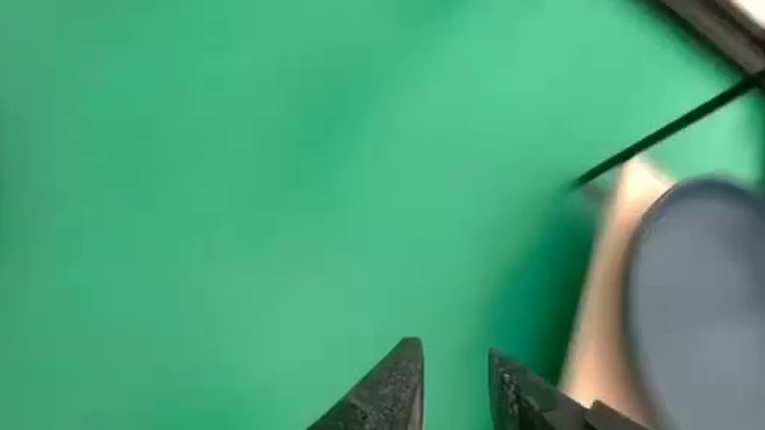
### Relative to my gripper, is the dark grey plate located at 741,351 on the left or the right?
right

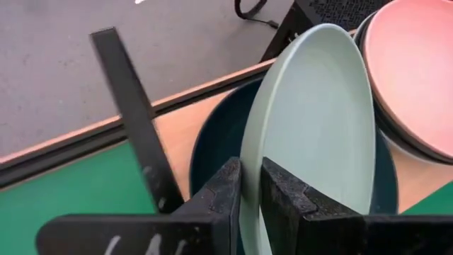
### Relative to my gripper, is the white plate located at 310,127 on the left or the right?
right

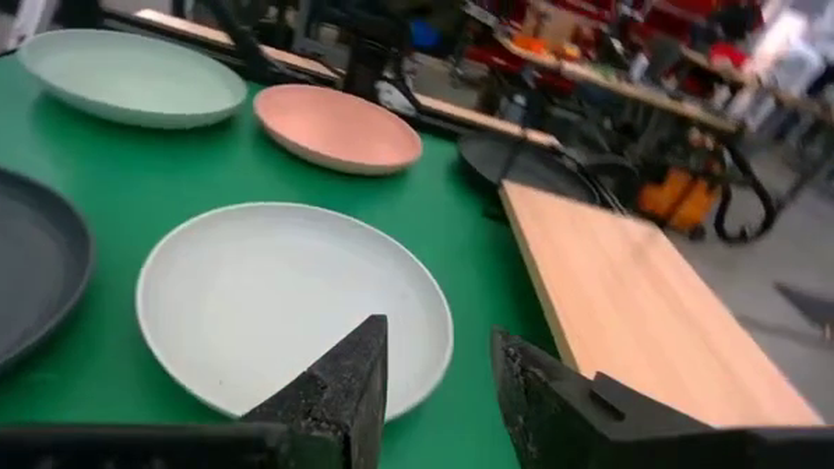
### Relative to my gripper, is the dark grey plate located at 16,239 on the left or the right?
left

